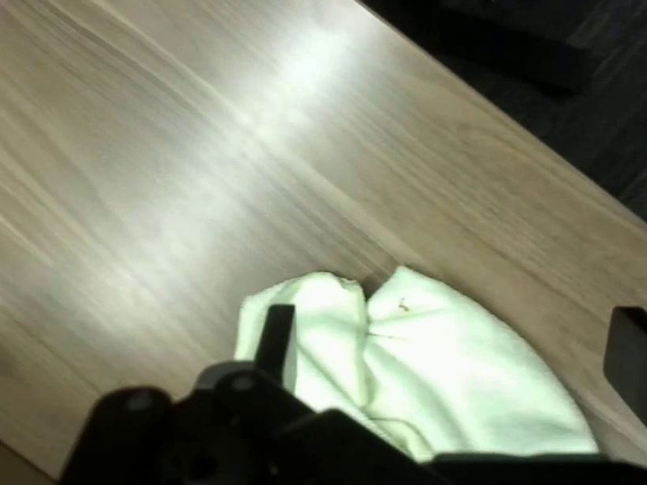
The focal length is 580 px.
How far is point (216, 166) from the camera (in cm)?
41.1
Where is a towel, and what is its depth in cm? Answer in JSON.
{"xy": [406, 358], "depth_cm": 37.6}
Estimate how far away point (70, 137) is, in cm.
42.7
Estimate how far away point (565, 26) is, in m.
1.03
